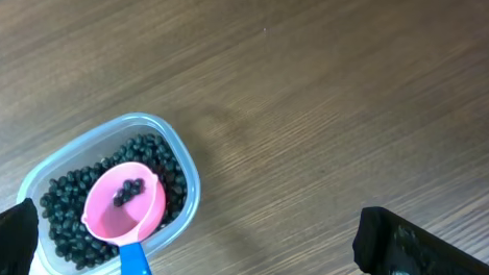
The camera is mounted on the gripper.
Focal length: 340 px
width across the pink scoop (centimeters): 7
